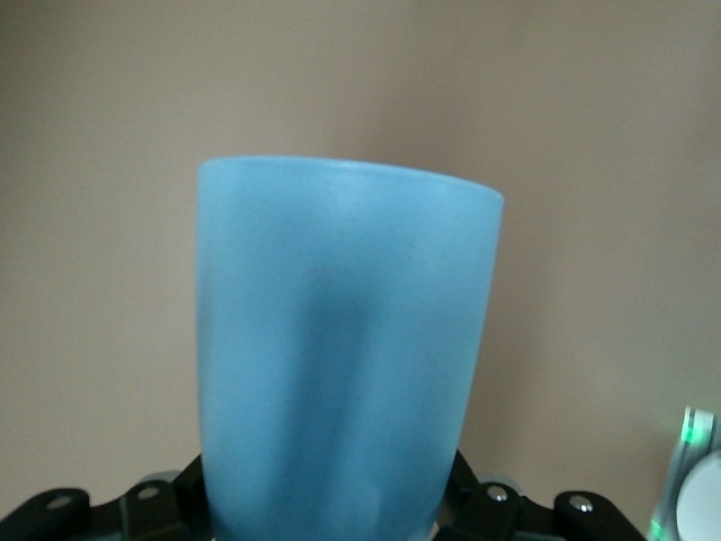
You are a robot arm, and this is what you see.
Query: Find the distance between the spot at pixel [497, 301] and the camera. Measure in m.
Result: 0.493 m.
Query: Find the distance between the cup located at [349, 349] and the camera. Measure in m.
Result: 0.088 m.
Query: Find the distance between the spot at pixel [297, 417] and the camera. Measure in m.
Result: 0.090 m.
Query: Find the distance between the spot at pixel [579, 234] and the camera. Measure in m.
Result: 0.506 m.
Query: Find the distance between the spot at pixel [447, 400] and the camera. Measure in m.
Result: 0.102 m.
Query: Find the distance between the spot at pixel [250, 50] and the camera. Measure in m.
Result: 0.427 m.
